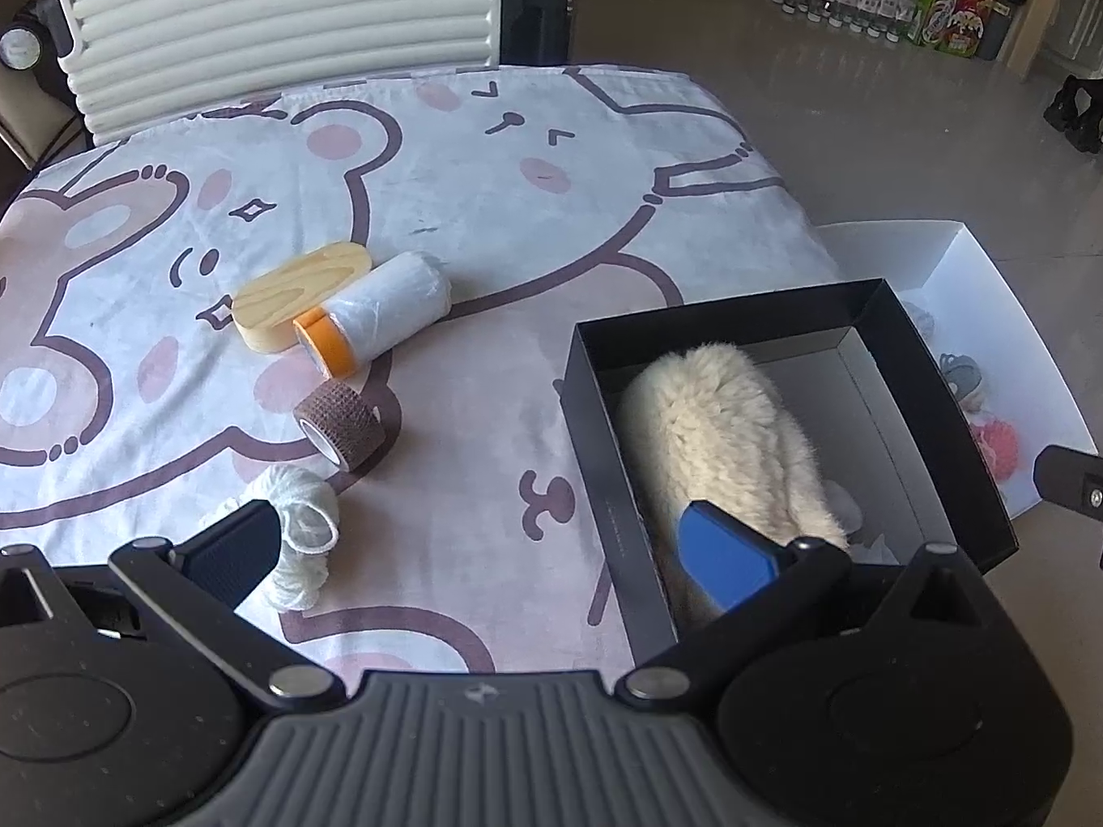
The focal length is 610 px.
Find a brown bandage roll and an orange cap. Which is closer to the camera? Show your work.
Brown bandage roll: at (334, 419), depth ≈ 28.0 cm
Orange cap: at (317, 331), depth ≈ 31.0 cm
Comparison: 28.0 < 31.0
Answer: brown bandage roll
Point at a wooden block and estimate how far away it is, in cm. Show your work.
Pixel: (267, 305)
Edges: (240, 331), (370, 258)
Size in pixels = √((370 - 240)² + (331 - 258)²) = 149 px
True size ≈ 9.1 cm
Distance = focal length × true size / size in pixels = 610 × 9.1 / 149 = 37.3 cm
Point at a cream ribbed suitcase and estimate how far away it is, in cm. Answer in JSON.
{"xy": [213, 2], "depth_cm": 41.8}
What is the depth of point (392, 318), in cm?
32.6
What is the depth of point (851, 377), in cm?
33.5
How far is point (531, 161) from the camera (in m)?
0.45
